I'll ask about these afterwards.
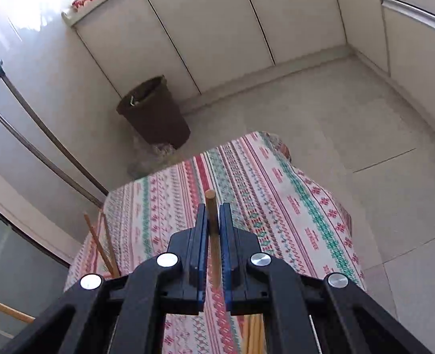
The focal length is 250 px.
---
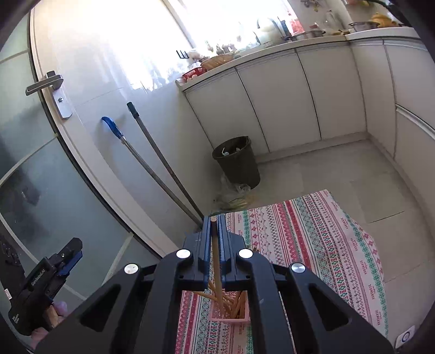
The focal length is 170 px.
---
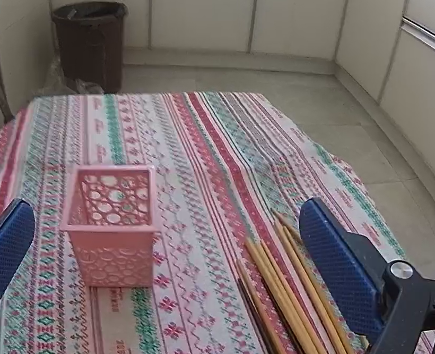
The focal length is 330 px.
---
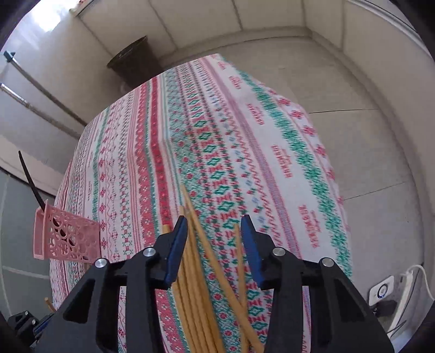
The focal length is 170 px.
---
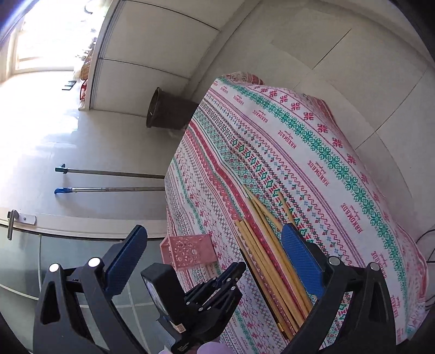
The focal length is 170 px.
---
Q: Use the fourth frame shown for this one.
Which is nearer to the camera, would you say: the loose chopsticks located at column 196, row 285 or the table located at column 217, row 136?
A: the loose chopsticks
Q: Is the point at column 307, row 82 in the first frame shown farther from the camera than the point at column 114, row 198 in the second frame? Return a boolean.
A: true
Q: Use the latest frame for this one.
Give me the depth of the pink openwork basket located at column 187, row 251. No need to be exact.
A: 32 cm
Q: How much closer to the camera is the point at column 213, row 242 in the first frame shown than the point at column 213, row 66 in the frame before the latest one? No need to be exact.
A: 14 cm
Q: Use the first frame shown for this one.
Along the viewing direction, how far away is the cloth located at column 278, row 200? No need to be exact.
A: 41 cm
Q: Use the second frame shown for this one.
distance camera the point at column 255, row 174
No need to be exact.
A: 106 cm
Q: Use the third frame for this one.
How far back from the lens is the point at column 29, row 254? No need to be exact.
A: 31 cm
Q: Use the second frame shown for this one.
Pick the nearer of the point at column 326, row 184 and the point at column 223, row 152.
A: the point at column 326, row 184
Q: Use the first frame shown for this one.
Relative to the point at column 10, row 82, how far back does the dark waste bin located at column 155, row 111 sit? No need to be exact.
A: 49 cm
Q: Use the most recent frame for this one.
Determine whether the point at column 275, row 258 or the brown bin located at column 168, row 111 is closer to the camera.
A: the point at column 275, row 258
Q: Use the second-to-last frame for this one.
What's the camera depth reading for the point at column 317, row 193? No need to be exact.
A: 14 cm
